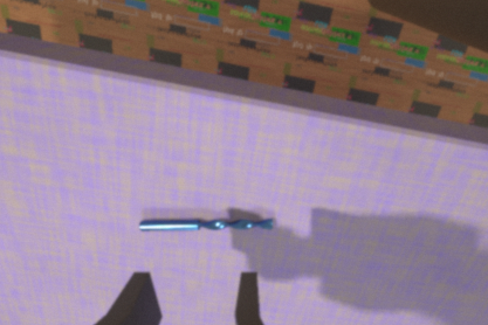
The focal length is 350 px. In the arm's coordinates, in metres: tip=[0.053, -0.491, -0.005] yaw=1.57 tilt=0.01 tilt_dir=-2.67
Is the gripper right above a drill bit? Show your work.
Drill bit: at (199, 225)
Where the gripper would land: (223, 212)
Offset right in the picture ≈ -0.011 m
Offset up in the picture ≈ -0.004 m
Picture right, in the arm's axes = (cos(yaw), sin(yaw)) = (cos(1.57), sin(1.57)) = (0.001, 1.000)
Picture up, in the arm's axes = (-sin(yaw), cos(yaw)) = (-1.000, 0.001)
Move = offset right · picture right + offset up · picture up = -0.011 · (0.001, 1.000) + (-0.004) · (-1.000, 0.001) = (0.004, -0.011) m
Target = tip + move = (0.053, -0.491) + (0.004, -0.011) = (0.057, -0.502) m
Distance to move = √(0.004² + (-0.011)²) = 0.012 m
Lined up (within 0.02 m)? 0.012 < 0.02, so yes
